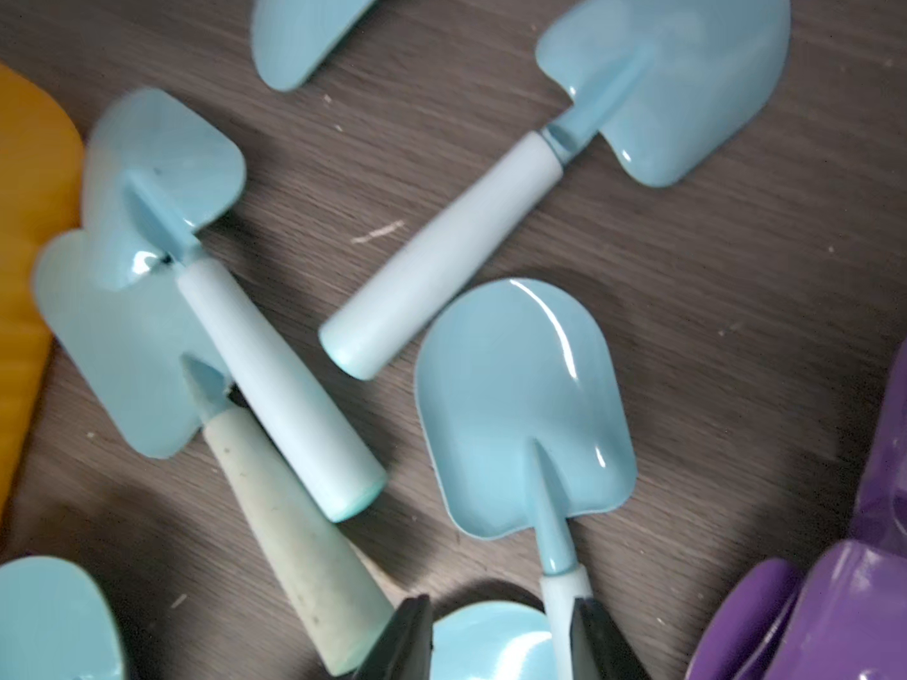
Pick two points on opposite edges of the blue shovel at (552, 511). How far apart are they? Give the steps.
Actual size ≈ 6.2 cm
Edge pixels: (469, 534), (632, 489)
Apparent size = sqrt((632 - 469)^2 + (534 - 489)^2) = 169 px
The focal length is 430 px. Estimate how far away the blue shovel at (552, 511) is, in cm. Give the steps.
Distance = focal length * actual size / apparent size = 430 * 6.2 / 169 = 15.8 cm
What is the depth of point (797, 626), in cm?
12.6
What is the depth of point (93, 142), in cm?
17.4
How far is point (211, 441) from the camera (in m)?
0.167
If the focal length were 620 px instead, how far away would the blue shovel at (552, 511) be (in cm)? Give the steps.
Distance = focal length * actual size / apparent size = 620 * 6.2 / 169 = 22.7 cm
